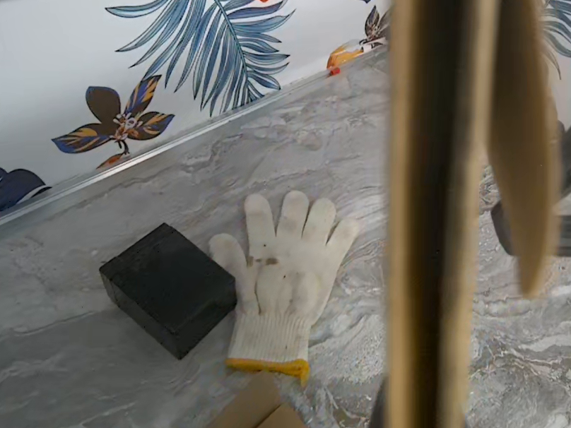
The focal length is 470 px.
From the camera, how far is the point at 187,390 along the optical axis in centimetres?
48.7

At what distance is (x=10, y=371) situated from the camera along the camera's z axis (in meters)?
0.503

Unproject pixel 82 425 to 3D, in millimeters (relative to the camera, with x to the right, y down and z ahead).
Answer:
(-150, 153, 473)

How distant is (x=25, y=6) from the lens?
489 millimetres

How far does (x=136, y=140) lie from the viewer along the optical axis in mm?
658

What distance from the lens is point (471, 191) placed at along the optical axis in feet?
0.201

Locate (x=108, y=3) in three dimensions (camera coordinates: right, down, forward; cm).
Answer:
(-17.1, -20.3, 52.5)

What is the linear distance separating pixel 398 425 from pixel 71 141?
0.596m

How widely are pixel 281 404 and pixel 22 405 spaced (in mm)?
202

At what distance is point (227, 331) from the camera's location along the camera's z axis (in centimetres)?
51.9

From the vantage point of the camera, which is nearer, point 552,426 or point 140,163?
point 552,426

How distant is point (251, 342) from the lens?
50.8 centimetres

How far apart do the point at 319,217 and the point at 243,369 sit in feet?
0.595

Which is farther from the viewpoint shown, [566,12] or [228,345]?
[566,12]

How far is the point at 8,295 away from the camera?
548 mm

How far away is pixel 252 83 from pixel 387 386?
0.667 metres

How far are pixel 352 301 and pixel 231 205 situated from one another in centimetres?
18.7

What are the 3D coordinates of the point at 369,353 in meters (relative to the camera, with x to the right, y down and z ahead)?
(0.089, 0.129, 0.497)

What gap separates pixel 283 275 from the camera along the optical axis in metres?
0.549

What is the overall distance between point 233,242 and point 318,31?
34.6cm

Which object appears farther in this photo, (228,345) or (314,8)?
(314,8)
